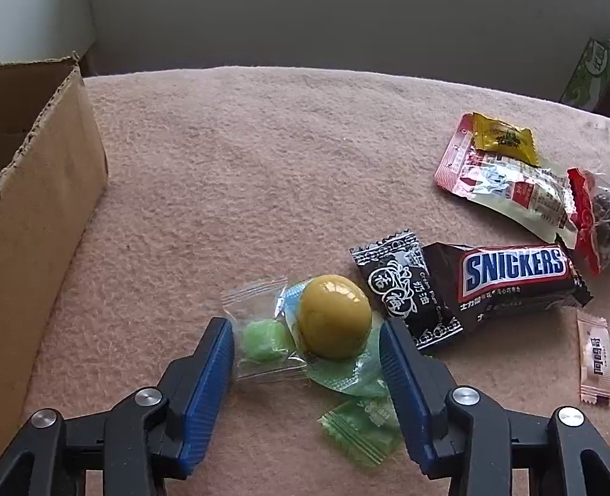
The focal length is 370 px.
The picture puts the point at (180, 236) at a depth of 14.6 cm.
Looking through the camera, the point at (428, 456) is about 6.5 cm away.
As the crow flies, the point at (589, 120) to the point at (428, 456) is 36.2 cm.
The point at (589, 120) has a depth from the camera of 26.5 cm.
In this image, the point at (55, 69) is behind the point at (120, 449) by roughly 5.7 cm.
